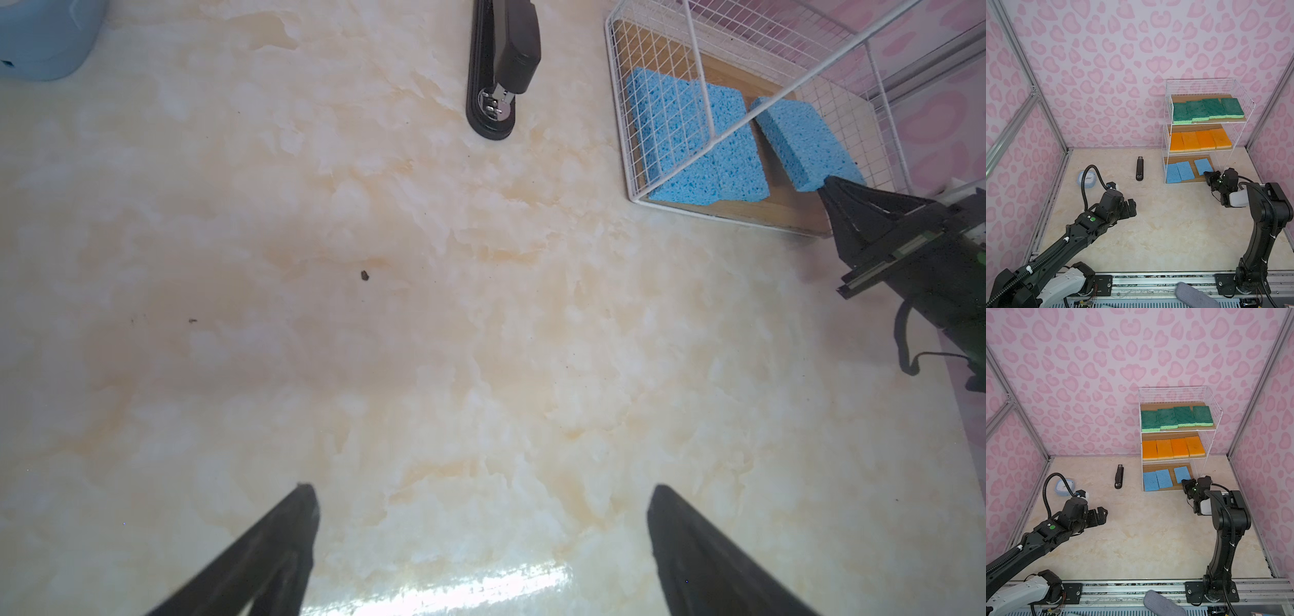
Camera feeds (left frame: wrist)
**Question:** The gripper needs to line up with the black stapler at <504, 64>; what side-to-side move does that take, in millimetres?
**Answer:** Probably 20 millimetres right.

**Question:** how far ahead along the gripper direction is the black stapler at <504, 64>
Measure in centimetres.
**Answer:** About 22.2 centimetres, forward only.

